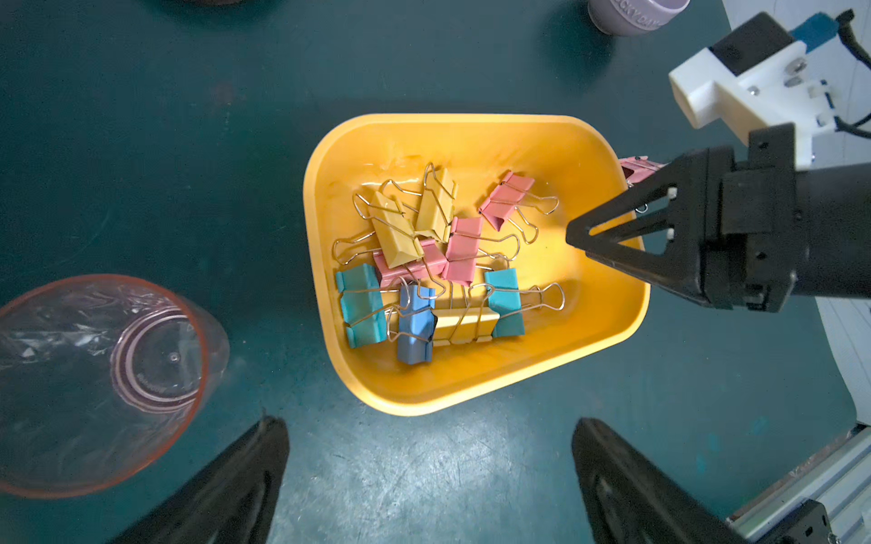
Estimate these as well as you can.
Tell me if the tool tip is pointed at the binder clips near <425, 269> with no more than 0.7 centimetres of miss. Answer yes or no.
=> No.
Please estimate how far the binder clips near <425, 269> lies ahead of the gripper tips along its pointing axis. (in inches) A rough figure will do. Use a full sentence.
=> In the pointing direction, the distance still to close between the jaws and the binder clips near <425, 269> is 5 inches.
